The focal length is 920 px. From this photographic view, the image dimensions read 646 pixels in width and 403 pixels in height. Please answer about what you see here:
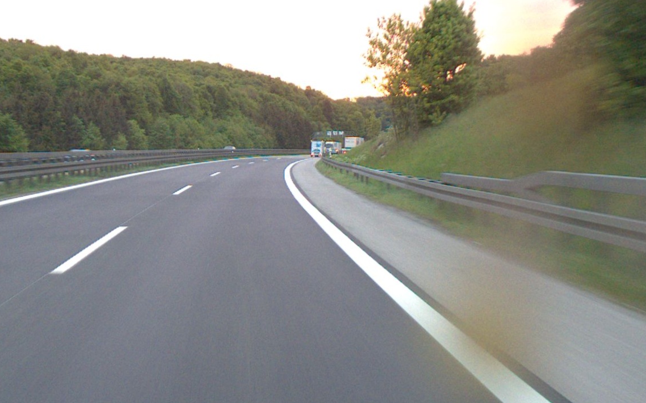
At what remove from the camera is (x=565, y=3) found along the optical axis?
101 feet

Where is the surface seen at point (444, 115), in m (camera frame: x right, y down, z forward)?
(7.46, -5.07, 57.31)

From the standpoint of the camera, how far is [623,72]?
26.0 metres

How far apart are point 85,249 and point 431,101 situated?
47463 mm

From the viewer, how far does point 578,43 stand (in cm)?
2510

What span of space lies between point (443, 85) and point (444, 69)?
218 cm

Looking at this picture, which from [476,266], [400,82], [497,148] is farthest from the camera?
[400,82]

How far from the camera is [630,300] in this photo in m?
9.72

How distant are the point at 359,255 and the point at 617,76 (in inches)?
597

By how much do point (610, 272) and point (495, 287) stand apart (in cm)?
132

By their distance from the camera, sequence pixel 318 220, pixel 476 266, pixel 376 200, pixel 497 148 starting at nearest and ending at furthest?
pixel 476 266, pixel 318 220, pixel 376 200, pixel 497 148

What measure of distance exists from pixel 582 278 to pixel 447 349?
450 centimetres

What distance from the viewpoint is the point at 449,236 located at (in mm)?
16509

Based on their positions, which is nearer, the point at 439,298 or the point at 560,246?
the point at 439,298

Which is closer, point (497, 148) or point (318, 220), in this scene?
point (318, 220)

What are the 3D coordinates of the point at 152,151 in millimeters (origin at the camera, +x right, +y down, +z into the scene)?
(-11302, -3133, 60341)

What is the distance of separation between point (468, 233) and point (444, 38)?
141 ft

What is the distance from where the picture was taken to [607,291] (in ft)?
33.7

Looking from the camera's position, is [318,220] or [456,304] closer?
[456,304]

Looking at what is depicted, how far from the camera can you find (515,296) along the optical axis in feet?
32.9

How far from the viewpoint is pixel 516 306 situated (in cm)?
945

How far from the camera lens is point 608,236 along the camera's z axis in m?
10.9

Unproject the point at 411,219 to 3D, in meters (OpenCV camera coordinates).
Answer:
(1.94, 0.36, 20.45)
